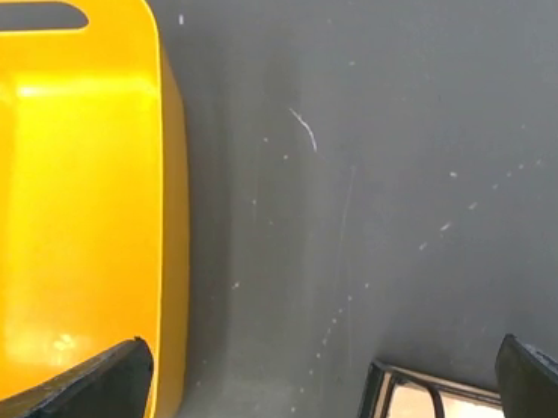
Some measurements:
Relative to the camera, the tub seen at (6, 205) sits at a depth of 18.7 inches.
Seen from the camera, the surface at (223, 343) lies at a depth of 17.3 inches.
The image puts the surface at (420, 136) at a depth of 18.2 inches.
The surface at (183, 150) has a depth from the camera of 17.2 inches.
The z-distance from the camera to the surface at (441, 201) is 17.7 inches.
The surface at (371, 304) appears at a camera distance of 17.1 inches.
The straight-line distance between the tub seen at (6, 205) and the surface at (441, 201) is 13.1 inches.
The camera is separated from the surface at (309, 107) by 18.7 inches.
